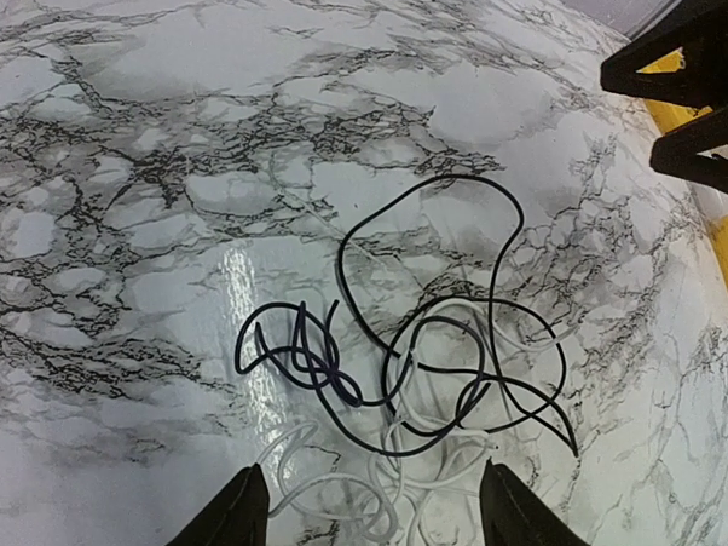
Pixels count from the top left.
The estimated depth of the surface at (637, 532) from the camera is 18 centimetres.
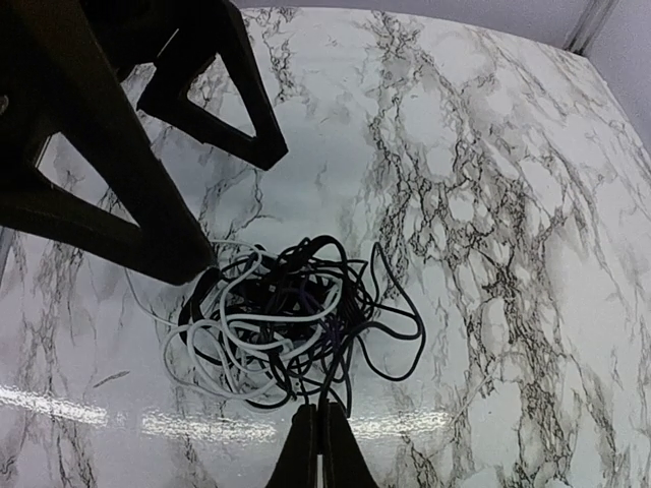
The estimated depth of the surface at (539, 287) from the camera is 22 centimetres.
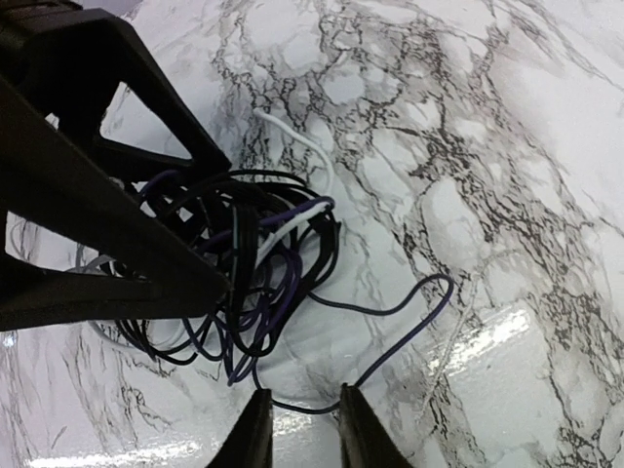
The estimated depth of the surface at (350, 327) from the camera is 13 centimetres.
